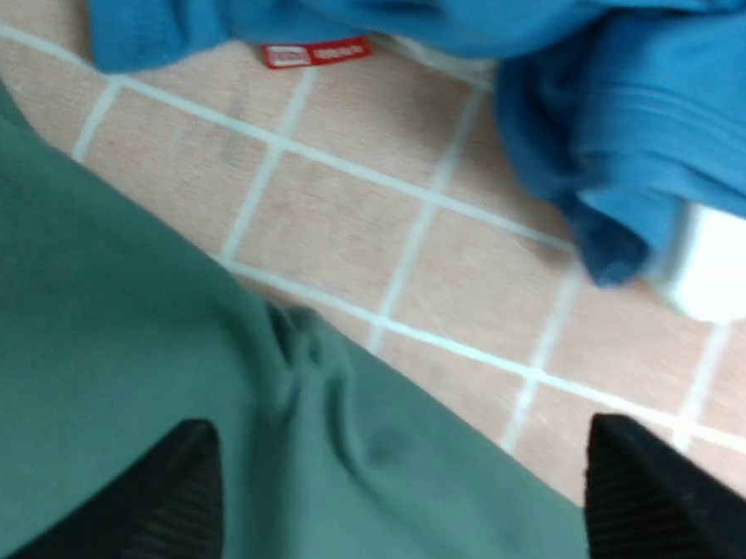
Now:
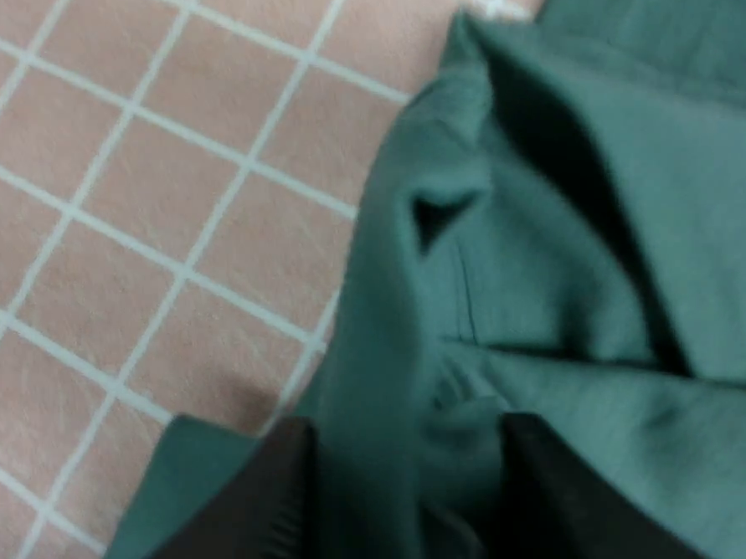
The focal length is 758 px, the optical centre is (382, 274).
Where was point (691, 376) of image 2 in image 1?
out of view
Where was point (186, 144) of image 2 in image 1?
out of view
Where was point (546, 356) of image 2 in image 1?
out of view
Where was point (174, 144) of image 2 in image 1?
out of view
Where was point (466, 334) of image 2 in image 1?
out of view
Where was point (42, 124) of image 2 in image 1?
out of view
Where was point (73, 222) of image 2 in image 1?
out of view
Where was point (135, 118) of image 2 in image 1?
out of view
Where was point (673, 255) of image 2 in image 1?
out of view
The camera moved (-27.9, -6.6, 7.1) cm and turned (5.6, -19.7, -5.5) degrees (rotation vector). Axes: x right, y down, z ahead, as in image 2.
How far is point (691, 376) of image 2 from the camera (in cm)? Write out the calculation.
Match in image 1: out of view, so can't triangulate
Estimated depth ≈ 20.1 cm
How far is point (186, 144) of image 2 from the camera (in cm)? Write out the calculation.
Match in image 1: out of view, so can't triangulate
Estimated depth ≈ 26.2 cm
